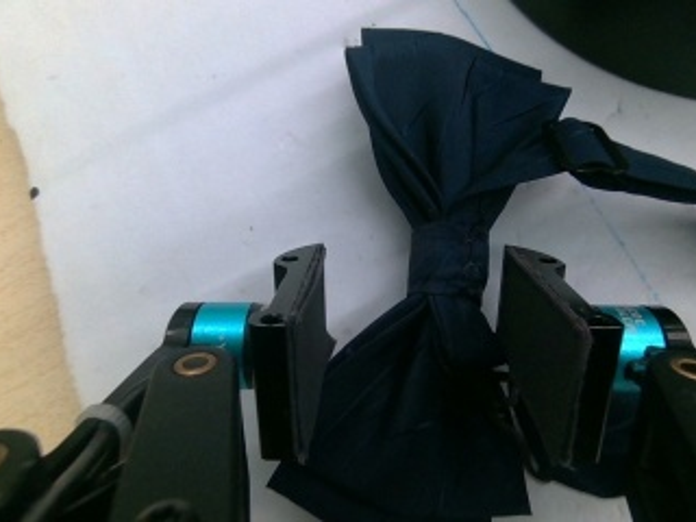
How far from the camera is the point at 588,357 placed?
2.54 inches

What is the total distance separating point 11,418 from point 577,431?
0.141m

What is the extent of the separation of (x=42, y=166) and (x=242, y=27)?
7.1 centimetres

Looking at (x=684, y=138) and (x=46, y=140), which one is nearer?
(x=684, y=138)

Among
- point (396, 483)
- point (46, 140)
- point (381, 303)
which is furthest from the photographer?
point (46, 140)

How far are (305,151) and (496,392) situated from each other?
0.261ft

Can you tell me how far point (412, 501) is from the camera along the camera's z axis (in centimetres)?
8.5

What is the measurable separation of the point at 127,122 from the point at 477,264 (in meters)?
0.110

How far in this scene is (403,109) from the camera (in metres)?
0.096

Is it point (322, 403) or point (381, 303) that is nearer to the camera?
point (322, 403)

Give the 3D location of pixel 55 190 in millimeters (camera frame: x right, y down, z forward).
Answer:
(-83, -20, 137)

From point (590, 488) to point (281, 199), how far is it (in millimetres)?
96

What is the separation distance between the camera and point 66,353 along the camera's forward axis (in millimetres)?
128

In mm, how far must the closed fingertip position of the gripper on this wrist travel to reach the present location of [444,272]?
26

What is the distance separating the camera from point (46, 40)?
0.150m

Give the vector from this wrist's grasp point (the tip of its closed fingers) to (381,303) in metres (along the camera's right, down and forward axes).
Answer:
(-0.006, 0.003, 0.004)

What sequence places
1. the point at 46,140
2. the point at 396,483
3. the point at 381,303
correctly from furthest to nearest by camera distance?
the point at 46,140 > the point at 381,303 > the point at 396,483

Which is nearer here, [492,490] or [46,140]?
[492,490]

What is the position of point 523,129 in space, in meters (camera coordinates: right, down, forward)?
(0.036, -0.027, 0.095)

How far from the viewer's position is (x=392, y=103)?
0.096m

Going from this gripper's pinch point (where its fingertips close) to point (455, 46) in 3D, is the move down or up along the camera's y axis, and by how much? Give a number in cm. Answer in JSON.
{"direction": "up", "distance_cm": 5.4}

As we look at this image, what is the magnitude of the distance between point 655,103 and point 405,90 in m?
0.073

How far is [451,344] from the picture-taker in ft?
0.277

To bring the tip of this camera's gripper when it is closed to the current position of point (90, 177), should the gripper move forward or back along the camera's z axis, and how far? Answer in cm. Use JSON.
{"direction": "forward", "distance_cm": 2.4}

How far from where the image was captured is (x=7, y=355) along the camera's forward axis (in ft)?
0.449

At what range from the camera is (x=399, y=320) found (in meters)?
0.088

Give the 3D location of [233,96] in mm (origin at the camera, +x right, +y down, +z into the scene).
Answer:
(-33, -47, 136)
